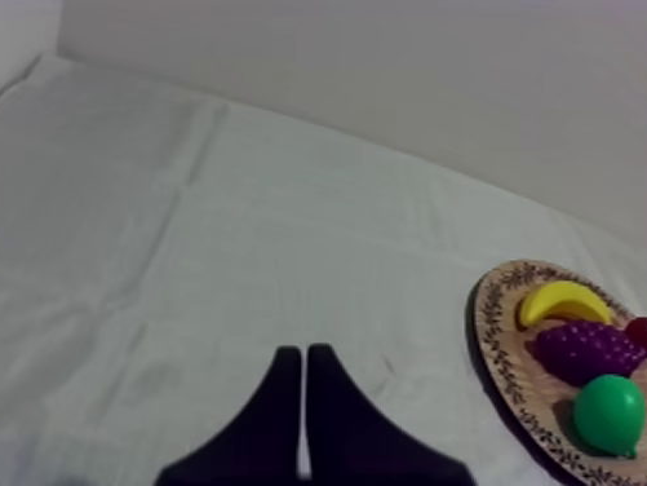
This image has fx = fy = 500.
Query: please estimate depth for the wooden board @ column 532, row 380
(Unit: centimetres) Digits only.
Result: 39.2
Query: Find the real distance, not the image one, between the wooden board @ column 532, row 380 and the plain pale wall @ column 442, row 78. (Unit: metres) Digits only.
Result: 0.416
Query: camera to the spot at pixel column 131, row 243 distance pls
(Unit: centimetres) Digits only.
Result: 40.0
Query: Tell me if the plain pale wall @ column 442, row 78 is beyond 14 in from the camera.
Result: yes
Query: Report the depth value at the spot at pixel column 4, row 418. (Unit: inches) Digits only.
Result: 9.8
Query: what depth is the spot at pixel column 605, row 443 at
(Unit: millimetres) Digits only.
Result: 323
